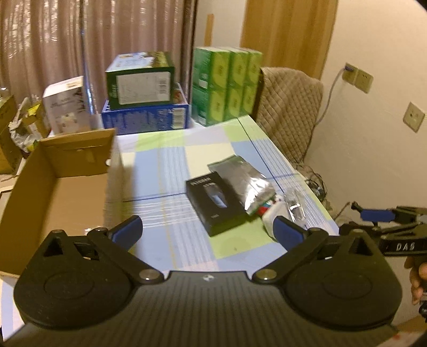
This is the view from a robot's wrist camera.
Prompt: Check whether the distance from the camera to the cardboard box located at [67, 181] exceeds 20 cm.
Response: Yep

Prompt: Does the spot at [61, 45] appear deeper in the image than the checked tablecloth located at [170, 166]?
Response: Yep

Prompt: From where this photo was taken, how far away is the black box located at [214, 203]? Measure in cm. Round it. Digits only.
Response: 39

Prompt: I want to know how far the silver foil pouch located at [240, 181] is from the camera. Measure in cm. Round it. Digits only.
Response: 43

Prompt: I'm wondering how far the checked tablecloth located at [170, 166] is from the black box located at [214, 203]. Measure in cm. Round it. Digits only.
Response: 19

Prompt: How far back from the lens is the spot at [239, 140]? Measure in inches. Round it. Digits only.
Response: 25

